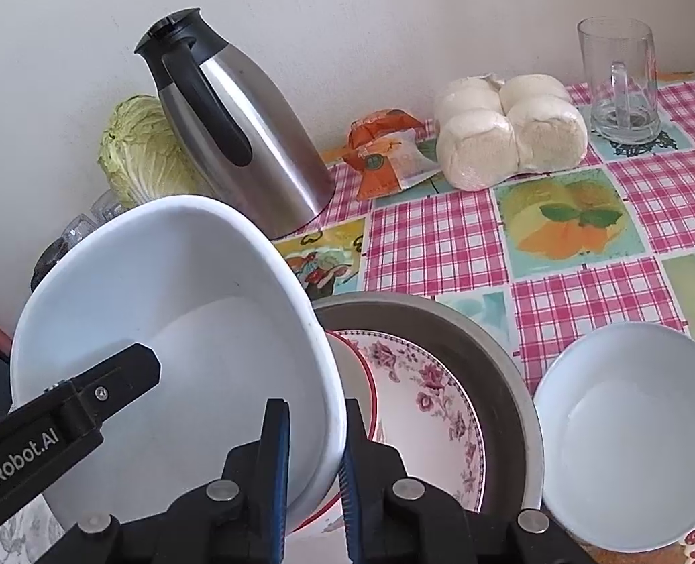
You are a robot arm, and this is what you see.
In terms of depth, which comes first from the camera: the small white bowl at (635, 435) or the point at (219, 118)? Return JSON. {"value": "small white bowl at (635, 435)"}
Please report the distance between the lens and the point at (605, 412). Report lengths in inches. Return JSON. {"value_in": 7.2}
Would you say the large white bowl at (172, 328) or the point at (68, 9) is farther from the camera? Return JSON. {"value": "point at (68, 9)"}
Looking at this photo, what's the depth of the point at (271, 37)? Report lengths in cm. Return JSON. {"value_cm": 47.4}
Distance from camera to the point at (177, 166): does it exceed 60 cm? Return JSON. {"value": false}
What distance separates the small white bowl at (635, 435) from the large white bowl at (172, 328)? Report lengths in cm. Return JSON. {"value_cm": 23.3}
